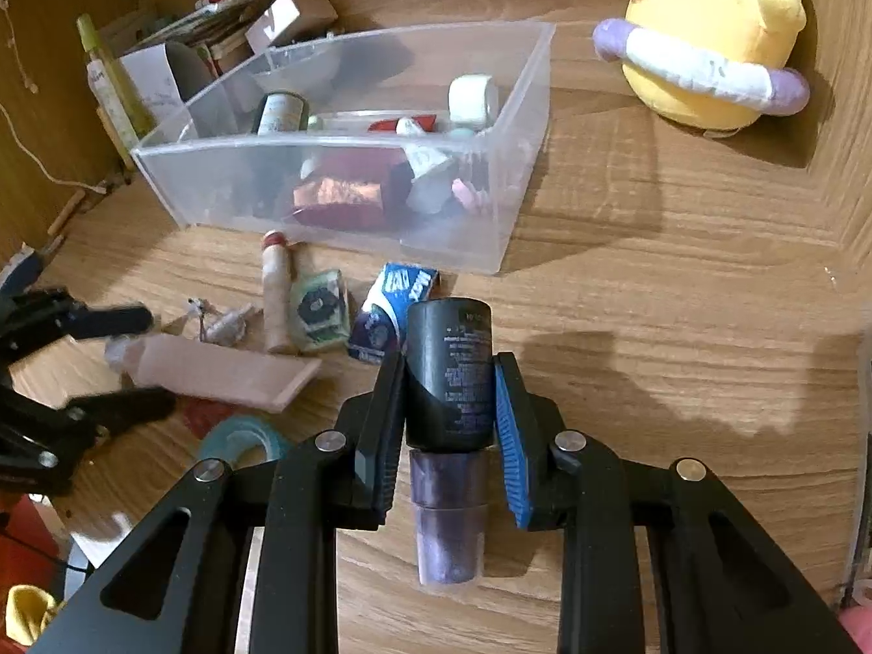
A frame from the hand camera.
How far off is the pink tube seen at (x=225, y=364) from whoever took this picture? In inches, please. 5.8 inches
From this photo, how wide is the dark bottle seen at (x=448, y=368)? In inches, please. 1.0 inches
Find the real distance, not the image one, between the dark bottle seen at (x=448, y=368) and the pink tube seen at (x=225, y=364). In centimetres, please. 10.2 centimetres
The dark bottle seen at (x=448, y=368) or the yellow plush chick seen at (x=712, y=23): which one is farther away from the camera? The yellow plush chick
